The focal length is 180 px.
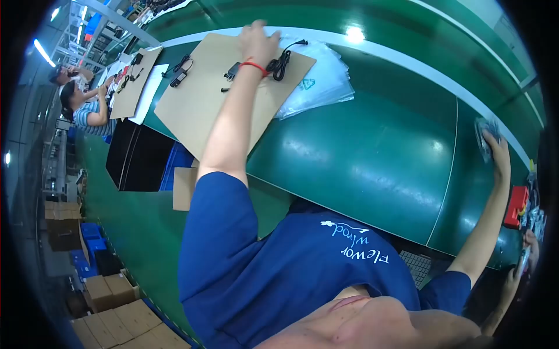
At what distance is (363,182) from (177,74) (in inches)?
26.87

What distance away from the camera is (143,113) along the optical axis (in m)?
0.594

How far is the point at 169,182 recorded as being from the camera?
3.784ft

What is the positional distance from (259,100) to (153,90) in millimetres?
571

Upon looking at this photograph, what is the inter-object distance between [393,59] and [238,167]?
472mm

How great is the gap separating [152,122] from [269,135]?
1.716 ft

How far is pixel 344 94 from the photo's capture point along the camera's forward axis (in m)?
0.362

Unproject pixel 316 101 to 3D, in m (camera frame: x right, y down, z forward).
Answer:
(0.083, -0.153, 0.375)

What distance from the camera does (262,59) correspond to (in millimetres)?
287

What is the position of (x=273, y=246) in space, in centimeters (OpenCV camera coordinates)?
(-0.6, 9.3, 20.4)

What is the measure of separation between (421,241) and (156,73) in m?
1.123

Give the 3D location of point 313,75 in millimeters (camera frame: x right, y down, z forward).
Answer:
(82, -224, 381)

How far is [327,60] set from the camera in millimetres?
375

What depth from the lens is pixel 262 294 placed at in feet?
0.487

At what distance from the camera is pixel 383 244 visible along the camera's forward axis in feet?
0.830

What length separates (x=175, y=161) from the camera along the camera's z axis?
1.152 m

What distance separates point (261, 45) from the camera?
0.927 ft

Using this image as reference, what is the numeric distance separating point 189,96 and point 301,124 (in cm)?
40.4
